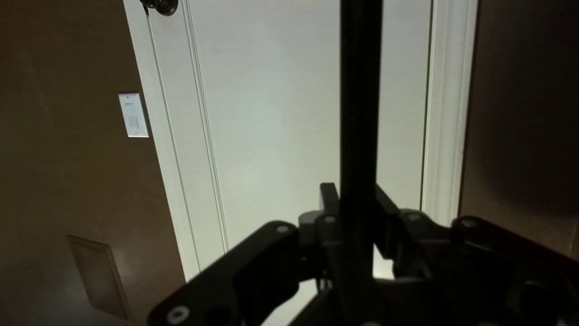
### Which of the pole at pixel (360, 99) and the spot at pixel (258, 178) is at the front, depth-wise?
pole at pixel (360, 99)

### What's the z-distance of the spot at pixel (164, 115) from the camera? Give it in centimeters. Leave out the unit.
82.1

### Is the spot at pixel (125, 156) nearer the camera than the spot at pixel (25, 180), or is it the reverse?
spot at pixel (125, 156)

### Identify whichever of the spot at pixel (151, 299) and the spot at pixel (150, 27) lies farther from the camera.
spot at pixel (151, 299)

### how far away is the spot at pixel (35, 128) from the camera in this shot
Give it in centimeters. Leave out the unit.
107.3

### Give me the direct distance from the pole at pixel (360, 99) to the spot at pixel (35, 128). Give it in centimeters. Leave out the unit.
127.7

